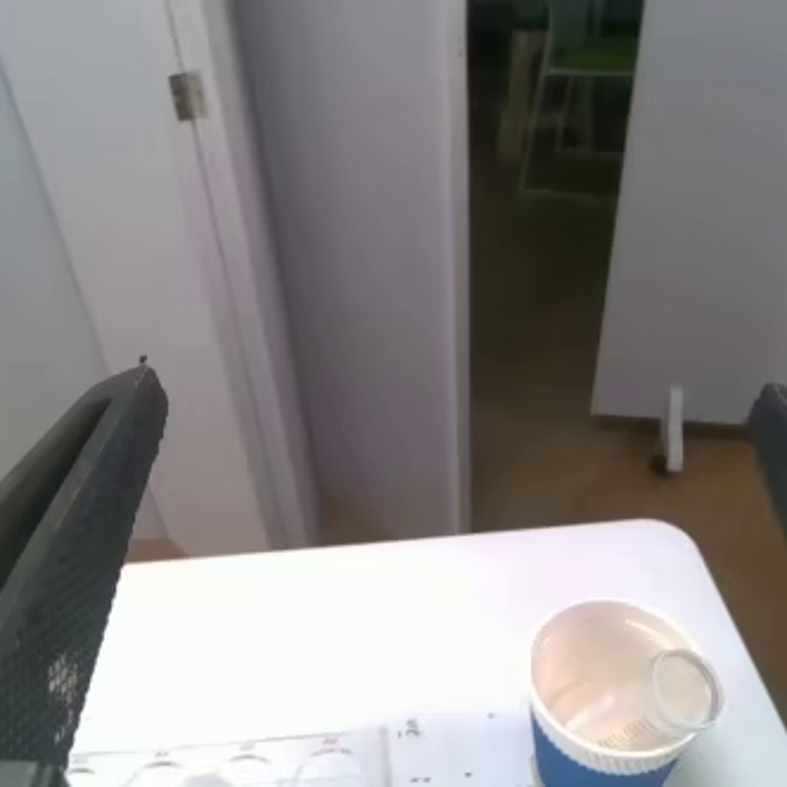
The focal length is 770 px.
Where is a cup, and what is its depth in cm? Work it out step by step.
Pixel: (626, 698)
Edges: (542, 785), (668, 619)
Apparent size = √((668 - 542)² + (785 - 619)²) = 208 px
True size ≈ 9.5 cm
Depth = focal length · true size / apparent size = 770 · 9.5 / 208 = 35.2 cm
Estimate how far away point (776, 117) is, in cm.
116.1
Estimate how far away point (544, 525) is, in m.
1.441
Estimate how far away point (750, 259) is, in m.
1.317
